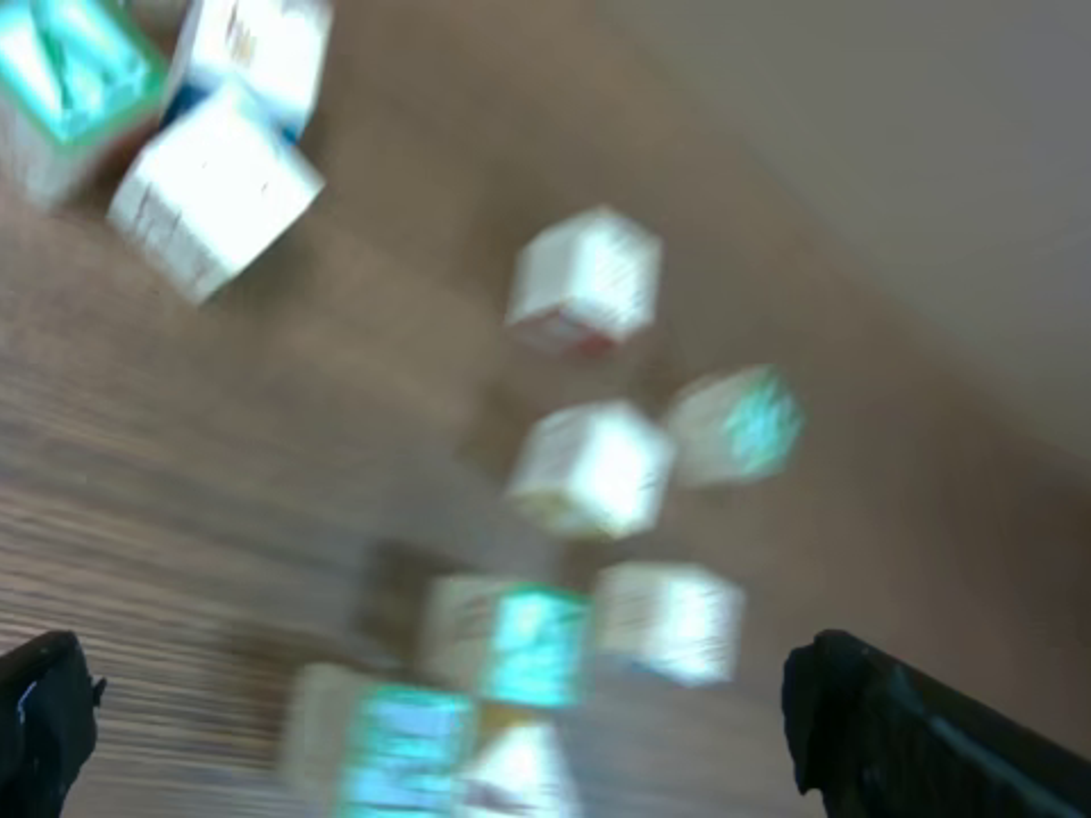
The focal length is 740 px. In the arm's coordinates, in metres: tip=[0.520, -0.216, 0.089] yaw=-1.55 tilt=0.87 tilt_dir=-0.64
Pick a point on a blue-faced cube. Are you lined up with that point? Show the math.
Blue-faced cube: pixel (53, 69)
Spot straight below the gripper: (204, 615)
Error right in the picture ≈ -0.047 m
Error up in the picture ≈ 0.106 m
Picture right, in the arm's axes = (cos(yaw), sin(yaw)) = (cos(-1.55), sin(-1.55)) = (0.021, -1.000)
Picture up, in the arm's axes = (-sin(yaw), cos(yaw)) = (1.000, 0.021)
Move = error right * picture right + error up * picture up = -0.047 * (0.021, -1.000) + 0.106 * (1.000, 0.021) = (0.105, 0.049) m
Goal = tip + move = (0.520, -0.216) + (0.105, 0.049) = (0.625, -0.167) m
Length of the move = sqrt(0.105^2 + 0.049^2) = 0.116 m
Lined up (within 0.02 m)? 0.116 >= 0.02, so no
